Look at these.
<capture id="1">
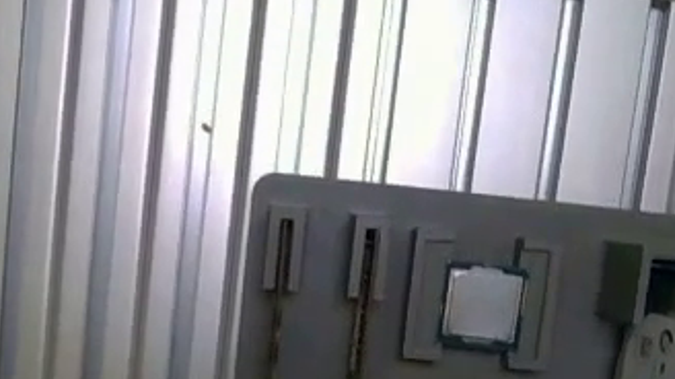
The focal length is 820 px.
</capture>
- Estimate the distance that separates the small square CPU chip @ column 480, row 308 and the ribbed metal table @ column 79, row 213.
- 184 mm
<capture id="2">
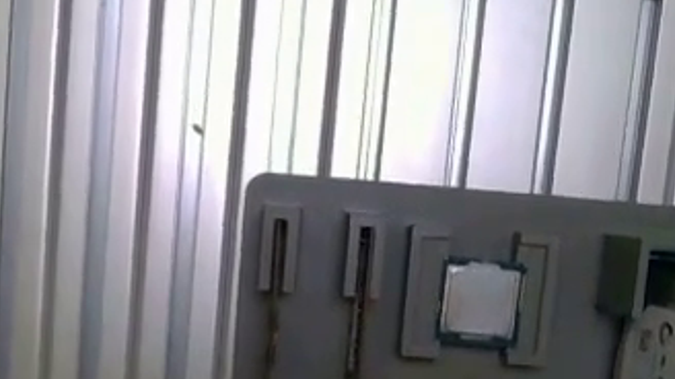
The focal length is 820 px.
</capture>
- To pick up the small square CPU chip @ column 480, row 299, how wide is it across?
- 33 mm
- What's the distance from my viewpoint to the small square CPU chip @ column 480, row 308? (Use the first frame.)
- 356 mm
